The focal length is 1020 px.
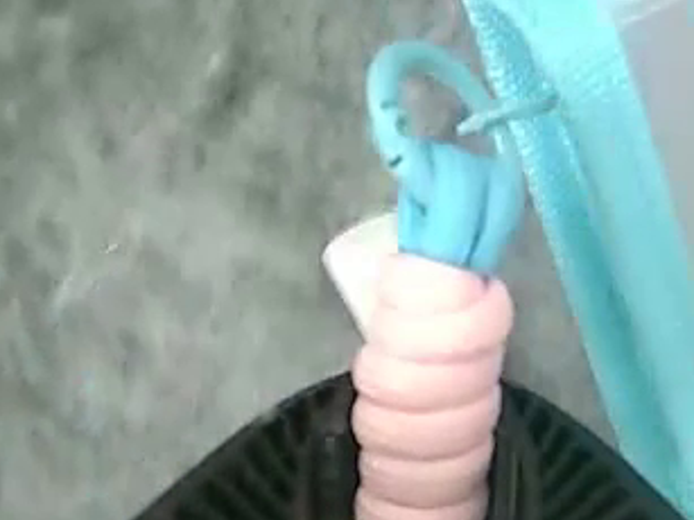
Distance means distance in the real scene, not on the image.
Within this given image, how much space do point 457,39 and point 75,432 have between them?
127 millimetres

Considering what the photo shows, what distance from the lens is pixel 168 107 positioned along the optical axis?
0.721 ft

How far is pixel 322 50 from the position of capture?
0.213 metres

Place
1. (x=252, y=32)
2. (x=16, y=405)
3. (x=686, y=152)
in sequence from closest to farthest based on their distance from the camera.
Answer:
(x=686, y=152), (x=252, y=32), (x=16, y=405)

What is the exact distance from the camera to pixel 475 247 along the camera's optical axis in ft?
0.407

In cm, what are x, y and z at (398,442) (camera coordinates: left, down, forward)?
(-0.6, 2.1, 12.1)

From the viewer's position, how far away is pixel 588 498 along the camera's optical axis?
0.352 feet

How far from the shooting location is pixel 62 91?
0.221m

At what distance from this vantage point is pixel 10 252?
23.4cm

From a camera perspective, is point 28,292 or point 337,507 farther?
point 28,292

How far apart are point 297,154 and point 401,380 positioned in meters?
0.107

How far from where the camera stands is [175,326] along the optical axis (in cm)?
23.7

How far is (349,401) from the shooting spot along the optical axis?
0.128 m

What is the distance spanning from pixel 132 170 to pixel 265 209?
2.9 cm

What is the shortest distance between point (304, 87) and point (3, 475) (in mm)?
118

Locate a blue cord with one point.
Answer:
(435, 166)

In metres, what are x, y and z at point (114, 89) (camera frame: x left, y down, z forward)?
(0.048, -0.035, 0.220)
